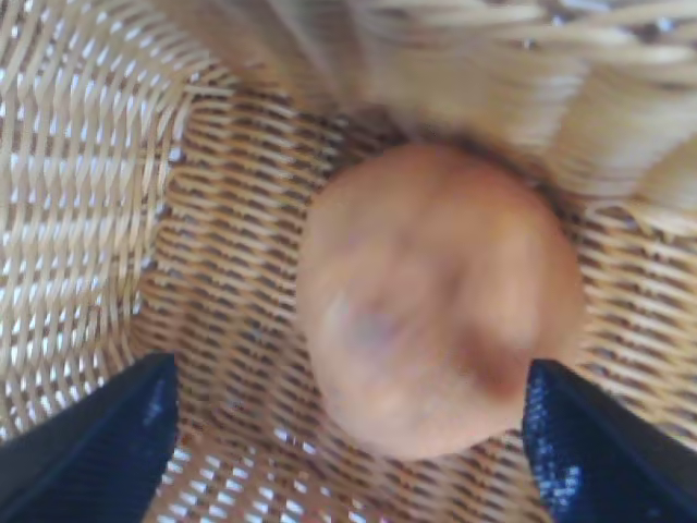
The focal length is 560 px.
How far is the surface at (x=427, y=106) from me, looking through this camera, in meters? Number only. 0.134
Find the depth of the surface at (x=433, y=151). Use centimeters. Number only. 15.0
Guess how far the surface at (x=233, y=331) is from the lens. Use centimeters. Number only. 19.0
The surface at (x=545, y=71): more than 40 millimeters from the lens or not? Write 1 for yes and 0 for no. 1
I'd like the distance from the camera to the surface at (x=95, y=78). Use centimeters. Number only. 15.8
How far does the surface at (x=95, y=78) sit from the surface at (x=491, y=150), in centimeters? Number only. 11.1
